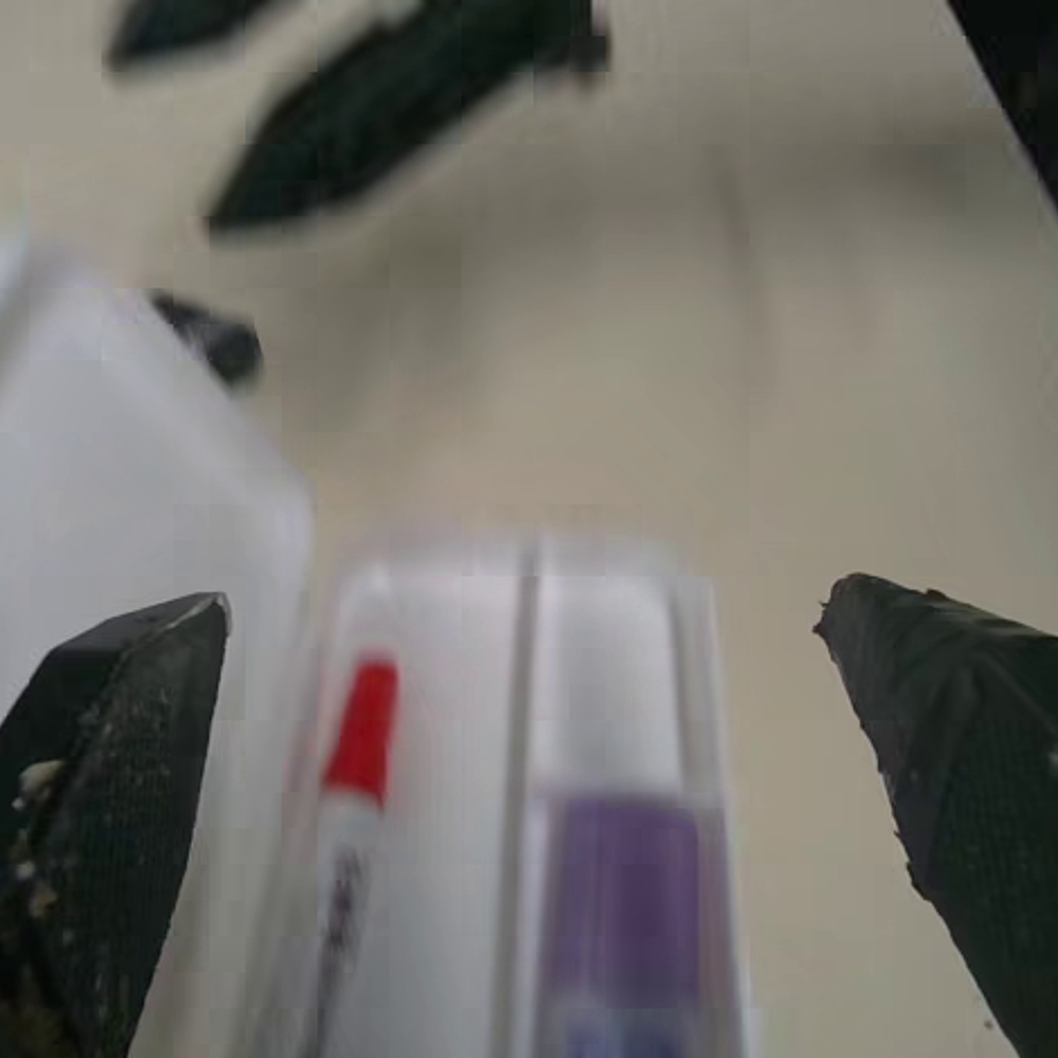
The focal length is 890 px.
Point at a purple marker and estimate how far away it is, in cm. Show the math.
Position in the image: (620, 1018)
Opposite edges: (543, 938), (698, 938)
Size in pixels = 698 - 543 = 155 px
True size ≈ 2.8 cm
Depth = focal length * true size / size in pixels = 890 * 2.8 / 155 = 16.1 cm
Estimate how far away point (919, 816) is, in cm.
8.4
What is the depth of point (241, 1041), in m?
0.154
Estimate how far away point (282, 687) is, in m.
0.192
